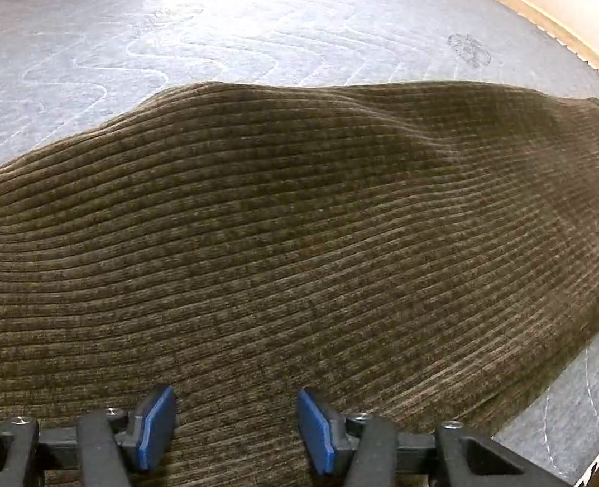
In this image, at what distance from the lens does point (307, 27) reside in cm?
42.6

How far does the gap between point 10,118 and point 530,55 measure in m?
0.75

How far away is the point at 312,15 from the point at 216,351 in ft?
1.46

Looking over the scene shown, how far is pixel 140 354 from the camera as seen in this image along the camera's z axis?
0.497 feet

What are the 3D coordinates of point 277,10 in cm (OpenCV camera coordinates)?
(-1.7, -28.1, 45.0)

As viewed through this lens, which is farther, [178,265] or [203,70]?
[203,70]

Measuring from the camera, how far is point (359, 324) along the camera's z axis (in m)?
0.18

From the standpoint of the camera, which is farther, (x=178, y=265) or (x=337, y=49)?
(x=337, y=49)

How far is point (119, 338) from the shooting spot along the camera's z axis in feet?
0.50

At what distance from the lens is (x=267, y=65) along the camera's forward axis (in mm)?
346

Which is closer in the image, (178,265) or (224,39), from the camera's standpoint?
(178,265)

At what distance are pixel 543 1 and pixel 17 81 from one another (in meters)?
1.79

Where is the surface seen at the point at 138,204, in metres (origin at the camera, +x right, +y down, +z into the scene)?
(-0.070, -0.018, 0.175)

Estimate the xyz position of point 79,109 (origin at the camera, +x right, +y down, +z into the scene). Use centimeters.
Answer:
(-15.4, -10.3, 26.4)

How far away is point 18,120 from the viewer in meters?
0.25

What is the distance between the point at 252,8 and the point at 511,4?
960 mm

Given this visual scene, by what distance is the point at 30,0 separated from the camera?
0.45 metres

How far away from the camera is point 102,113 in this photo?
26.3 centimetres

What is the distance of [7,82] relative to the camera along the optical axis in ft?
0.92

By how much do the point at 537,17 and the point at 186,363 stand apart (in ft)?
4.05

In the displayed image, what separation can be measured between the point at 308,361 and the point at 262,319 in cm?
2.6
